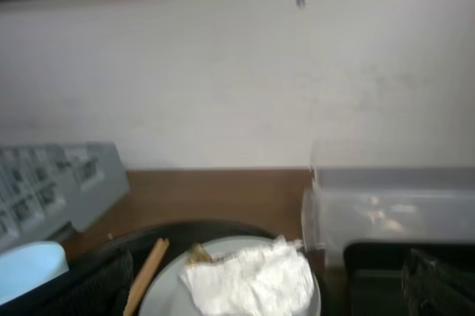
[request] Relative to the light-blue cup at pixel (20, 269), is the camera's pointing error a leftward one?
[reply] no
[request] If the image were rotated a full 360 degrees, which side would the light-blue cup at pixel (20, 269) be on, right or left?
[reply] left
